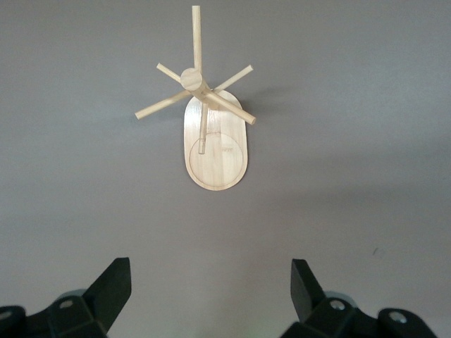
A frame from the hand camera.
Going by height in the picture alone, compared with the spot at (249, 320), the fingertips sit higher.
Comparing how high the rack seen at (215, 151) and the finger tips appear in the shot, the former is higher.
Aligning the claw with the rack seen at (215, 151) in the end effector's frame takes 1.8 centimetres left and 7.0 centimetres up.
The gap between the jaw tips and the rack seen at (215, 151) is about 44.7 centimetres.
